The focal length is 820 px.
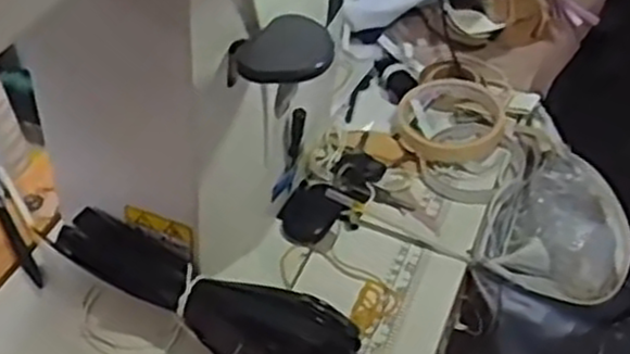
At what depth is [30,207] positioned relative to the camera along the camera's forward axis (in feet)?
2.034

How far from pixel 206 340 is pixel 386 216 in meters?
0.170

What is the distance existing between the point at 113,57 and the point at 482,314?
0.334 meters

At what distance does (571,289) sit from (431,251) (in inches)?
4.52

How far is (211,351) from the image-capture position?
52.9cm

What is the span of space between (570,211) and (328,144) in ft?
0.679

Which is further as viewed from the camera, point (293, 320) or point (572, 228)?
point (572, 228)

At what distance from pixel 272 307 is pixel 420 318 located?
0.107 m

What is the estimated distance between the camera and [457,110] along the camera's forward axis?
0.698 metres

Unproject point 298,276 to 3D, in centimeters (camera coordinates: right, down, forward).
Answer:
(-1.2, 7.2, 59.0)

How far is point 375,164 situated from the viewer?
2.145 feet

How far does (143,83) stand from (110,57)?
0.023 meters

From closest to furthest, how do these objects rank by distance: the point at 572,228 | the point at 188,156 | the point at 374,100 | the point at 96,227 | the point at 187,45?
the point at 187,45, the point at 188,156, the point at 96,227, the point at 572,228, the point at 374,100

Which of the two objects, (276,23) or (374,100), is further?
(374,100)

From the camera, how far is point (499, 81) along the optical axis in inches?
28.96

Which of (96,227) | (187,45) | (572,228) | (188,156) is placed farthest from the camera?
(572,228)

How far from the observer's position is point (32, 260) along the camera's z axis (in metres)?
0.574

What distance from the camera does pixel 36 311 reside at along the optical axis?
56.4cm

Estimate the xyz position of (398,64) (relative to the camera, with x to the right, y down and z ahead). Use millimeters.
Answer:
(75, -101, 732)

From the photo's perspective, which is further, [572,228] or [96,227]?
[572,228]

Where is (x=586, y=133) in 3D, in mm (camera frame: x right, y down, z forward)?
(573, -93, 1695)

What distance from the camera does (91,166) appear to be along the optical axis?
0.533 m

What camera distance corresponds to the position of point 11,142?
2.146 feet
